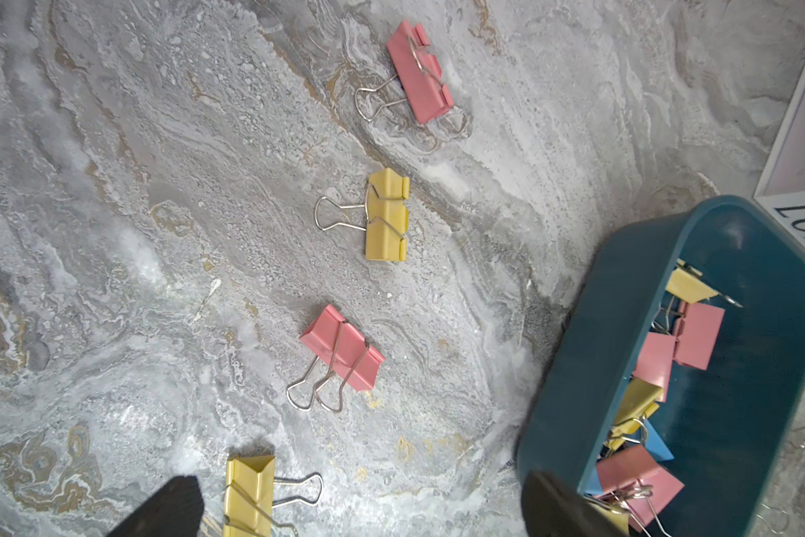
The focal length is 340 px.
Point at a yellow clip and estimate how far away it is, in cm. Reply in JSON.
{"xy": [249, 471], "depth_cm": 19.6}
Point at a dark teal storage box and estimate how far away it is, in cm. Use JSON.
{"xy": [722, 420], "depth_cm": 26.8}
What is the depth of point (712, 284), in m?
0.282
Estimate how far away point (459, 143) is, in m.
0.233
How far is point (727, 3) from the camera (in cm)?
28.5
